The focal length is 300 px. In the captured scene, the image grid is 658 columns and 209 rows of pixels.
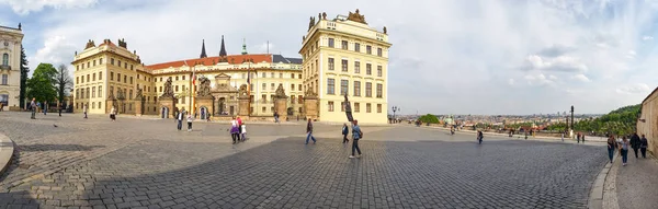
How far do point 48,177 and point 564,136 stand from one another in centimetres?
4229

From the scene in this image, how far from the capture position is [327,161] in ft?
31.3

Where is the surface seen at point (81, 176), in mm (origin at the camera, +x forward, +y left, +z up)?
(5816, 4755, -1392)

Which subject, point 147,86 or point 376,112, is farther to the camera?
point 147,86

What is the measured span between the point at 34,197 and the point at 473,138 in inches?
1050

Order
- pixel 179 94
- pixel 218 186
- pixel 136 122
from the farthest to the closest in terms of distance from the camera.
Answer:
1. pixel 179 94
2. pixel 136 122
3. pixel 218 186

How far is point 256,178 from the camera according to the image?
261 inches

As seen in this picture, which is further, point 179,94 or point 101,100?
point 179,94

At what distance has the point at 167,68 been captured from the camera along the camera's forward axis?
77.5m

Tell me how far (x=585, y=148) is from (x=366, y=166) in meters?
19.6

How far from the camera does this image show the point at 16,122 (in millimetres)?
18406

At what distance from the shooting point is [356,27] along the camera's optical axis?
141 feet

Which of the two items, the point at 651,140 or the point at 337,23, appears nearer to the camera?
the point at 651,140

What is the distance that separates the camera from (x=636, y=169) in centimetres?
1058

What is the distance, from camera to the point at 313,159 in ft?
32.3

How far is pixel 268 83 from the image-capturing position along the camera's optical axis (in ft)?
232

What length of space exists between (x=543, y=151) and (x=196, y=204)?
17.3 m

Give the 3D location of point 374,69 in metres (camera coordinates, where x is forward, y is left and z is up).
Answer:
(44.66, -6.72, 5.18)

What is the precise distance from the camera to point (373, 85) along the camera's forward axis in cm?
4469

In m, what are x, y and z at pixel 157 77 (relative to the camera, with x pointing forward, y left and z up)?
(77.44, 43.94, 7.02)

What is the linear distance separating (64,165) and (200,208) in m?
4.20

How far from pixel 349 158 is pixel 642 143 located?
568 inches

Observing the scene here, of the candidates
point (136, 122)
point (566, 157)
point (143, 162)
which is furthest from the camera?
point (136, 122)
